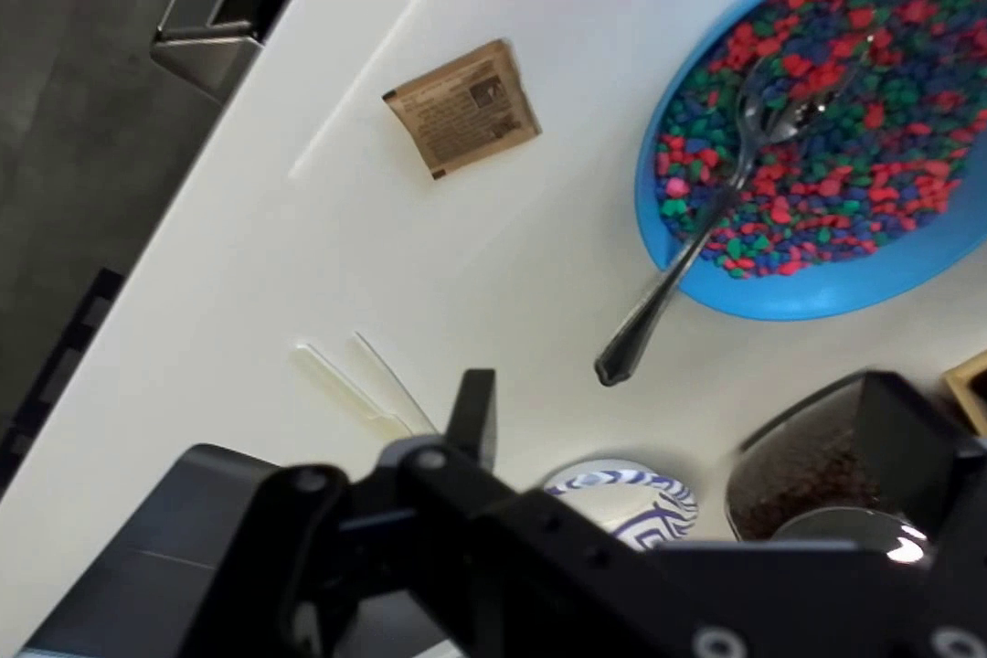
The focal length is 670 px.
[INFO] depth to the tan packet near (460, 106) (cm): 30.7
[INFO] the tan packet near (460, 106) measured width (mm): 56
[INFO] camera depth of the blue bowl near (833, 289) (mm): 336
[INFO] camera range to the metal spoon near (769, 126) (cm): 28.2
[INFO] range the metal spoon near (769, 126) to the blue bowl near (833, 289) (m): 0.098
